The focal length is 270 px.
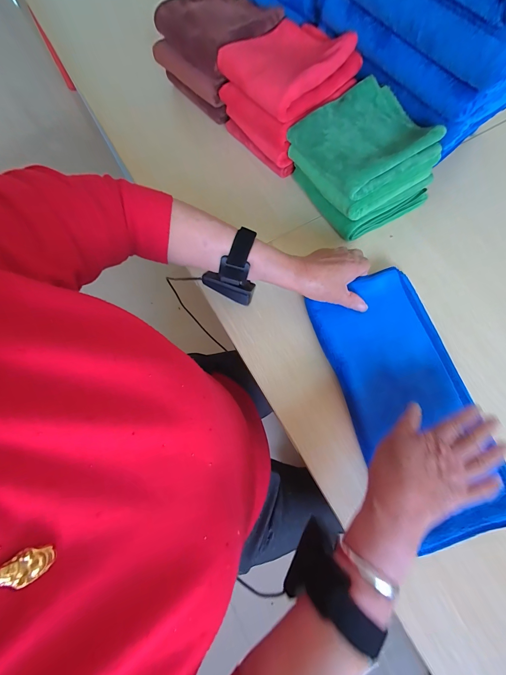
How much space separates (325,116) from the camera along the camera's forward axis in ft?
1.314

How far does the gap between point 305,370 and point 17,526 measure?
0.314 meters

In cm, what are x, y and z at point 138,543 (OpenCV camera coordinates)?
(-6.6, 12.1, 16.1)

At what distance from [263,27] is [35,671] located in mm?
771

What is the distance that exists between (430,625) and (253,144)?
0.716 meters

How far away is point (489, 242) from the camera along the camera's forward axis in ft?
1.414

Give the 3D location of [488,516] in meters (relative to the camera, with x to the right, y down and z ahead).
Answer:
(0.266, 0.201, 0.288)

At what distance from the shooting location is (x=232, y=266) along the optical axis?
0.324 m

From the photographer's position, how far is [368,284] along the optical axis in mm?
387

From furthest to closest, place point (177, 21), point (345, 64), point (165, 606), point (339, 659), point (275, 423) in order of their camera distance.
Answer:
point (275, 423), point (177, 21), point (345, 64), point (339, 659), point (165, 606)

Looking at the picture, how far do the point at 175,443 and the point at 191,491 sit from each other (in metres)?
0.036

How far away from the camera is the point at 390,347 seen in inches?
14.46

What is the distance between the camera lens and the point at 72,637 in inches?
5.03

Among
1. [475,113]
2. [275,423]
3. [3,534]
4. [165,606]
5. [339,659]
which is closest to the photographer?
[3,534]

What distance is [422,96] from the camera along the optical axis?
1.279 ft

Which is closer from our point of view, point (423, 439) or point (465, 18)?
point (423, 439)

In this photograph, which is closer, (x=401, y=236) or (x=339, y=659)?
(x=339, y=659)

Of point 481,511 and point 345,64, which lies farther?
point 345,64

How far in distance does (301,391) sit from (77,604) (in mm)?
292

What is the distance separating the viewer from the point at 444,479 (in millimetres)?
250

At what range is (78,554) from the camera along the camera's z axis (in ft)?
0.468

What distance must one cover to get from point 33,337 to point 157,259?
0.659 ft

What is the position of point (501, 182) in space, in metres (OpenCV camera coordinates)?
(0.457, -0.282, 0.486)
